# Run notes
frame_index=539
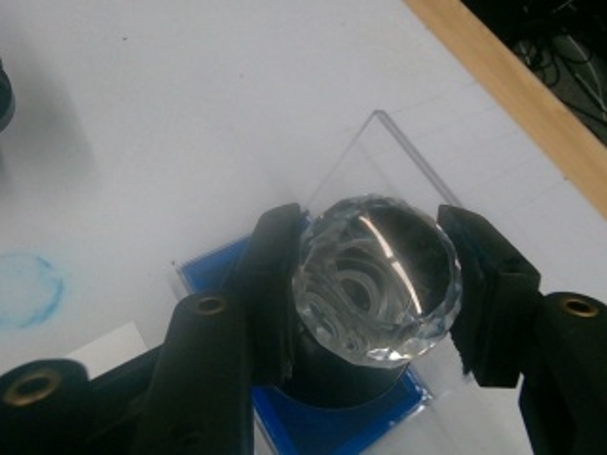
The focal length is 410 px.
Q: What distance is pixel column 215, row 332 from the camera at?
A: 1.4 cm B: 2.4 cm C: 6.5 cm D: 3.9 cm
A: C: 6.5 cm
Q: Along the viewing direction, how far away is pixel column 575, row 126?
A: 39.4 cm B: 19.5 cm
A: A: 39.4 cm
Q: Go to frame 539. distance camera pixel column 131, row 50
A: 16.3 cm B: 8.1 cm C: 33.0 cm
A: C: 33.0 cm
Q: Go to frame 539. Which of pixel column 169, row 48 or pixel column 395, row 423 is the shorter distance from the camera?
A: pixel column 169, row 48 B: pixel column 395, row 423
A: B: pixel column 395, row 423
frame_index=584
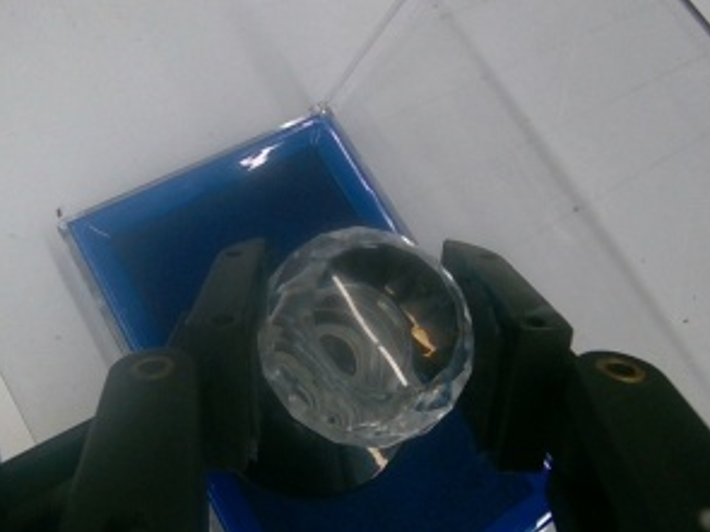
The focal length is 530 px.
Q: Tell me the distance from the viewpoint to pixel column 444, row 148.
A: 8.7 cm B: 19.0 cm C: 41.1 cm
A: B: 19.0 cm
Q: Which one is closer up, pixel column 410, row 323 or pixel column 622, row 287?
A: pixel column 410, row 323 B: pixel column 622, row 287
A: A: pixel column 410, row 323
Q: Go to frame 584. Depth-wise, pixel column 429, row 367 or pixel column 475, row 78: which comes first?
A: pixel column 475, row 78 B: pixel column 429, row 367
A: B: pixel column 429, row 367
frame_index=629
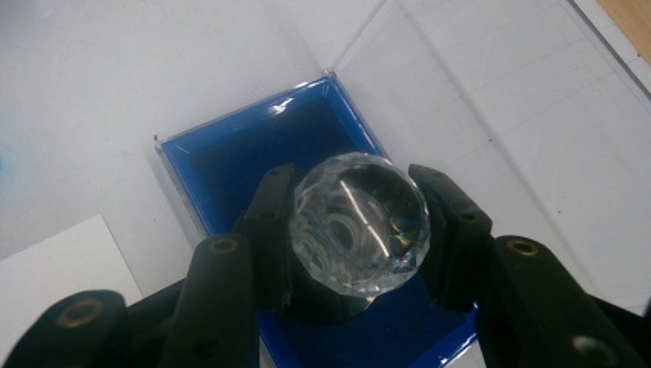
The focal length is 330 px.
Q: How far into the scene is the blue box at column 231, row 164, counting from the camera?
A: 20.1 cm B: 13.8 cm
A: B: 13.8 cm
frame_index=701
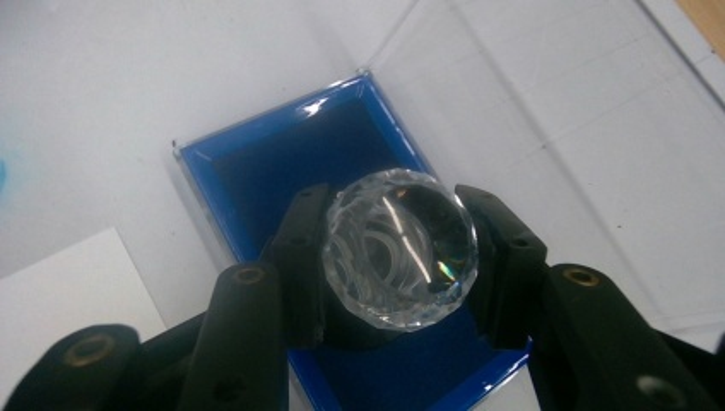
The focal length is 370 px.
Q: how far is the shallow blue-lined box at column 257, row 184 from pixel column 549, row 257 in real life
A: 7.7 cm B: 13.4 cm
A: B: 13.4 cm
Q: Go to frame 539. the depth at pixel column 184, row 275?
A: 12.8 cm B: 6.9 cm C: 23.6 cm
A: C: 23.6 cm
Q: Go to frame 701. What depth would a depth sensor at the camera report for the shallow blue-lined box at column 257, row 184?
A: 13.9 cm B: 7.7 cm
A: A: 13.9 cm
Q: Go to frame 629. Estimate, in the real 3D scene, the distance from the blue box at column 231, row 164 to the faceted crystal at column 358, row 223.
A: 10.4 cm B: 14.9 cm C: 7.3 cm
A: C: 7.3 cm
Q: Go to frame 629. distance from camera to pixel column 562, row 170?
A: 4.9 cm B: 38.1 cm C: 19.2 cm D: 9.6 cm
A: C: 19.2 cm
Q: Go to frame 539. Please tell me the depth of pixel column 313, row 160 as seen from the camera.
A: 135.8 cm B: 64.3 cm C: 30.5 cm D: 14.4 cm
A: C: 30.5 cm
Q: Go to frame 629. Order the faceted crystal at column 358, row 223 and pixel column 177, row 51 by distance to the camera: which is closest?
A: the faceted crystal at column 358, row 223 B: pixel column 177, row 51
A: A: the faceted crystal at column 358, row 223
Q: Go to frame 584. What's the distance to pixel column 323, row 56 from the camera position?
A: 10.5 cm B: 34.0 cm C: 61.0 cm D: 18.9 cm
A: D: 18.9 cm
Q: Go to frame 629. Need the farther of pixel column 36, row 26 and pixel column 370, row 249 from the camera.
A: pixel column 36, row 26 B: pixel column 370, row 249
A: A: pixel column 36, row 26
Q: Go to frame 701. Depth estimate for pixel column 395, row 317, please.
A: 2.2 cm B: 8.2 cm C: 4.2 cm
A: B: 8.2 cm
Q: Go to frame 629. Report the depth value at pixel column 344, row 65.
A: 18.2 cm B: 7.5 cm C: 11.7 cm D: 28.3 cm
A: A: 18.2 cm
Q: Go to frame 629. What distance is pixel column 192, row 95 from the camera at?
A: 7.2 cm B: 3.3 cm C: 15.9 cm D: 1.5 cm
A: C: 15.9 cm
